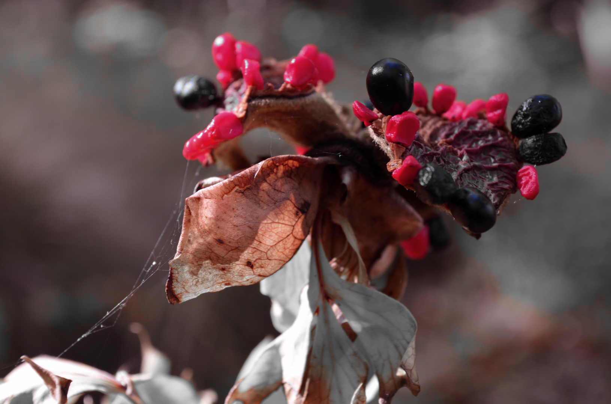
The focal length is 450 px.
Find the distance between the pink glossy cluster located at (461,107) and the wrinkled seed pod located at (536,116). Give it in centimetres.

about 1.5 cm

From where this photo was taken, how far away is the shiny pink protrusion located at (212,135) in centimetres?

about 6.8 cm

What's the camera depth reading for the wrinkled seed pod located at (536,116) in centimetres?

about 6.5 cm

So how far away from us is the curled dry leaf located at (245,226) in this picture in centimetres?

about 6.4 cm

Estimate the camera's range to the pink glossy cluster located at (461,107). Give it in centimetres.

about 7.8 cm

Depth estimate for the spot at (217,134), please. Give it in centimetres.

about 6.8 cm

